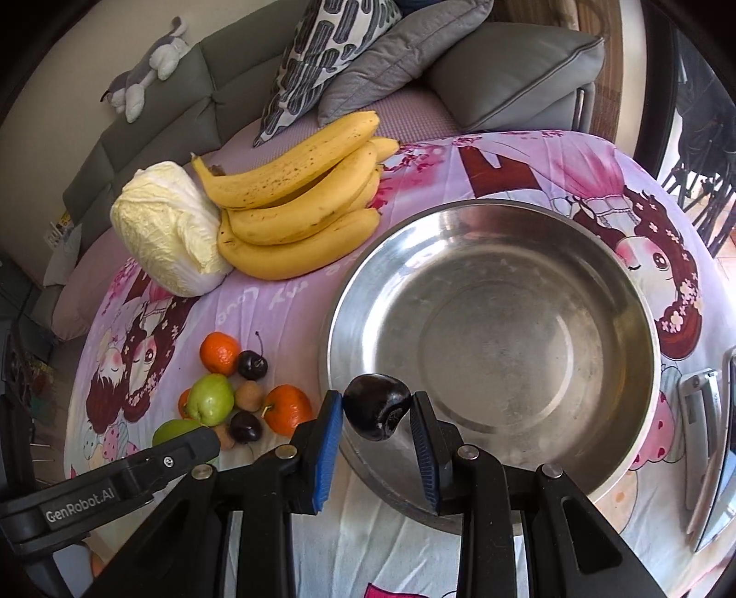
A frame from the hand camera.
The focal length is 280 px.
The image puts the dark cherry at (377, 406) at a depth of 0.11 m.
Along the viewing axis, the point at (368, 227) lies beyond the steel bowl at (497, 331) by 0.07 m.
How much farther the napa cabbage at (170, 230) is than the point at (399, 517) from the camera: 0.05 m.
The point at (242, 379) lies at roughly 0.22 m from the camera.
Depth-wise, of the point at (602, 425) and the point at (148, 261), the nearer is the point at (602, 425).
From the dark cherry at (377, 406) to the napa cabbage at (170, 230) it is 0.24 m.
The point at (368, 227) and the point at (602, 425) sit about 0.25 m from each other.
